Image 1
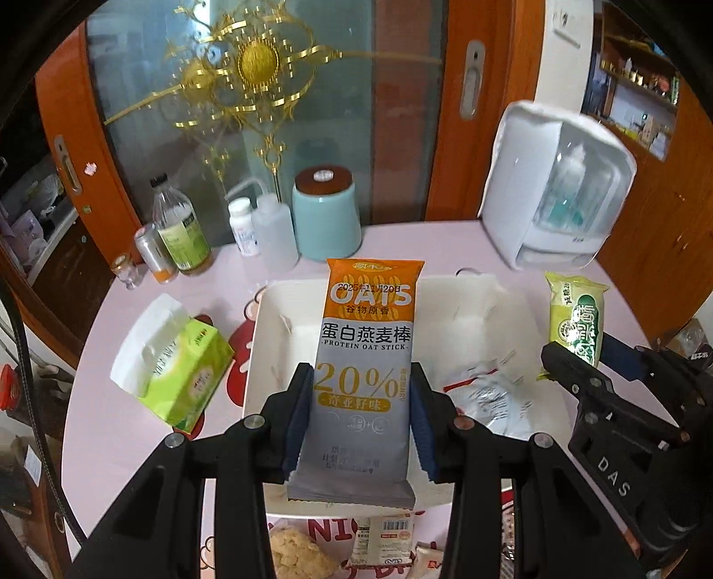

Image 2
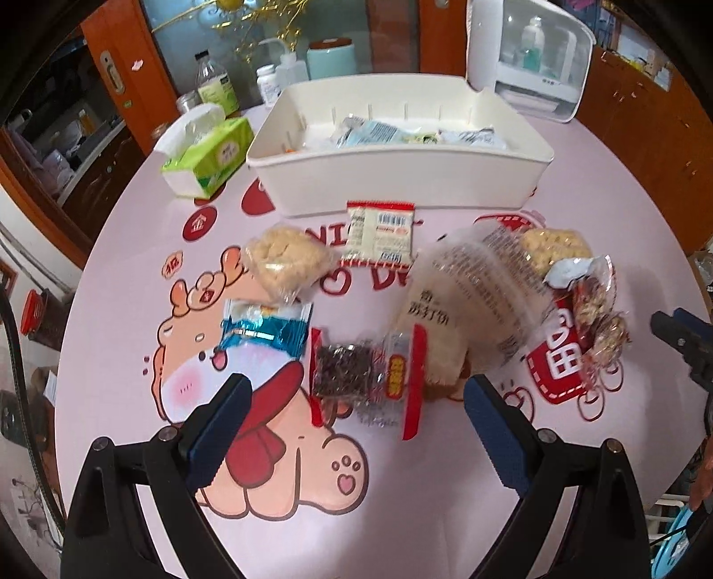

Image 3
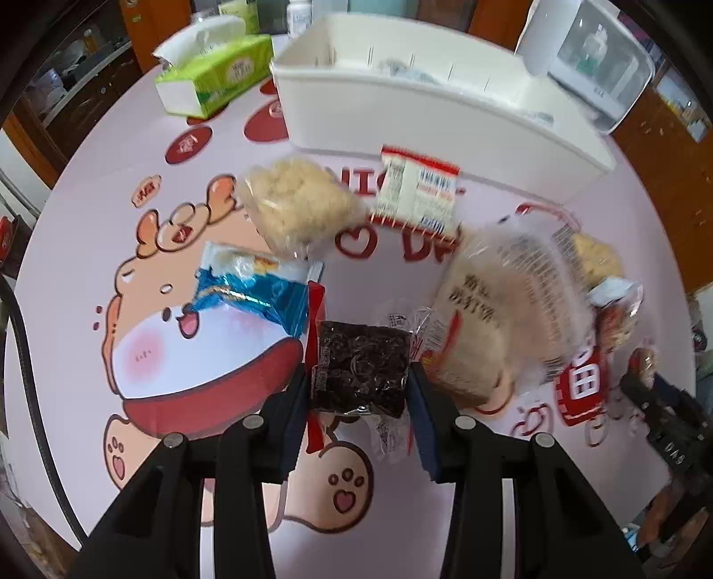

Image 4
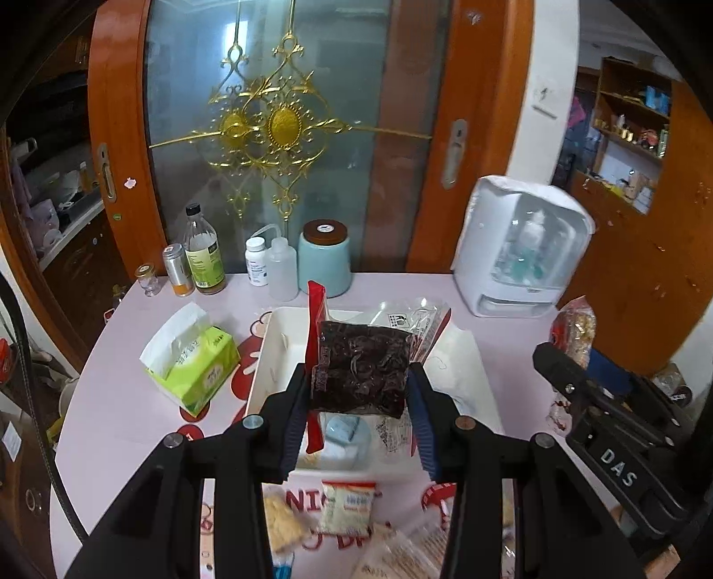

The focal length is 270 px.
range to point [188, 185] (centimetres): 48
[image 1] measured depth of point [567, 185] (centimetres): 32
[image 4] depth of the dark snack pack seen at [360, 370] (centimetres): 11
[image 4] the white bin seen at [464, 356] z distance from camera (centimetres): 42
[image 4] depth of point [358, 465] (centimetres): 31
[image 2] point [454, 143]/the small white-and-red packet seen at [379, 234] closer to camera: small white-and-red packet seen at [379, 234]
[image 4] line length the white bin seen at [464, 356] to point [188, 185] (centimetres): 65
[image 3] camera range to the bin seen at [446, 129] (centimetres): 17
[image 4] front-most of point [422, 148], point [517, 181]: point [517, 181]
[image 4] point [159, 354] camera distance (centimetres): 30
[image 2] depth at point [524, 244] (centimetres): 23
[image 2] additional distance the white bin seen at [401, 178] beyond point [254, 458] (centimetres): 6
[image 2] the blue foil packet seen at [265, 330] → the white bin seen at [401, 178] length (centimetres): 19
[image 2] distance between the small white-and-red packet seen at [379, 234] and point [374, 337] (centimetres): 10
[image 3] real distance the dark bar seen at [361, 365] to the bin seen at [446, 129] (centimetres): 18
